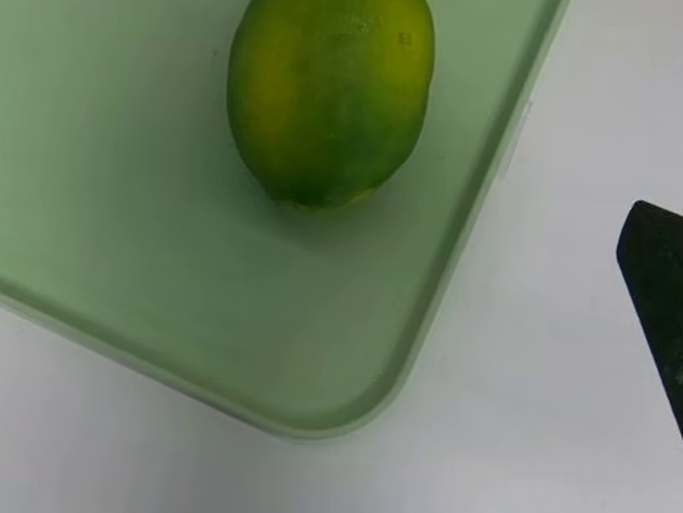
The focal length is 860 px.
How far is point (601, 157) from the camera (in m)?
0.293
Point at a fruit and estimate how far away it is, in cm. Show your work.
Pixel: (328, 74)
Edges: (228, 76), (430, 76)
Apparent span = 430 - 228 = 202 px
Real span ≈ 6.1 cm
Distance from the camera = focal length · real span / apparent span = 860 · 6.1 / 202 = 26.0 cm
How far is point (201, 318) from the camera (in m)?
0.305
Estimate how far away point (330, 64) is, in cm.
24.5
